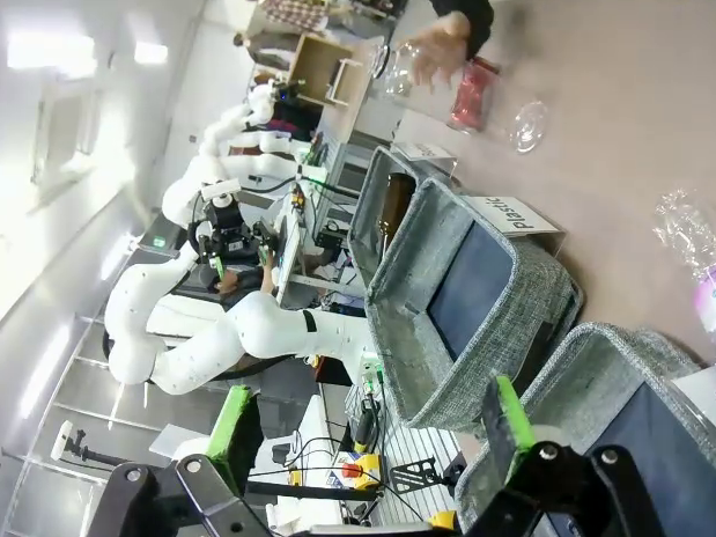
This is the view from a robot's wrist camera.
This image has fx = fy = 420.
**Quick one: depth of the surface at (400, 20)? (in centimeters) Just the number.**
410.6

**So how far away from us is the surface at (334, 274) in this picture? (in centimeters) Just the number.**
289.5

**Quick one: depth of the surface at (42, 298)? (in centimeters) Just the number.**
258.7

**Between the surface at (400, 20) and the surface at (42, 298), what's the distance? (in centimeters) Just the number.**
442.8

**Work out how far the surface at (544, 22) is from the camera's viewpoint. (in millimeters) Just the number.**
490

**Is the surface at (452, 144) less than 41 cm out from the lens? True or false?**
false

